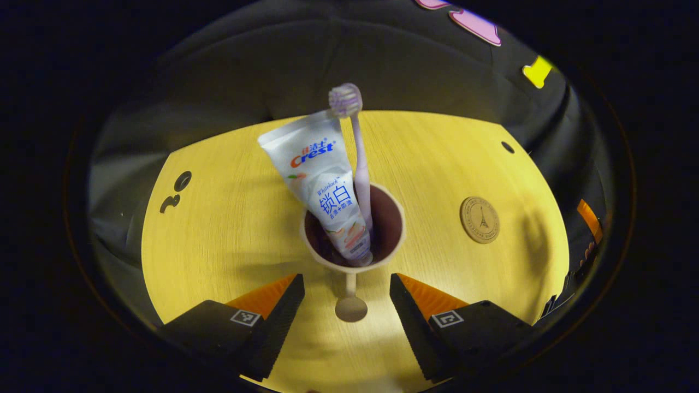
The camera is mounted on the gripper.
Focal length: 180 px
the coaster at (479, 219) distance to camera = 22.9 centimetres
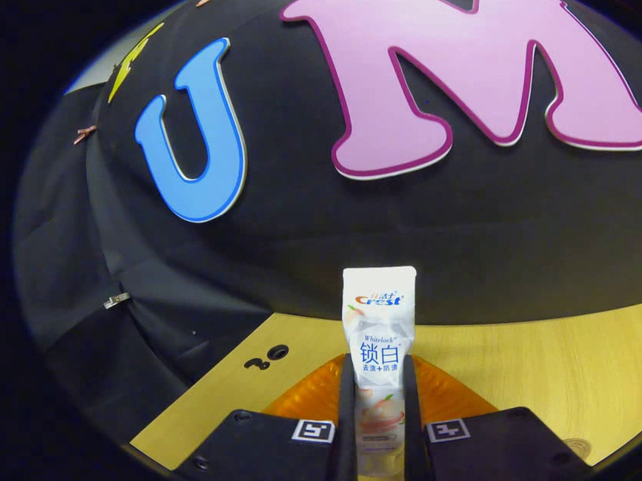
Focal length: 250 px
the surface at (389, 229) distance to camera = 28.8 centimetres
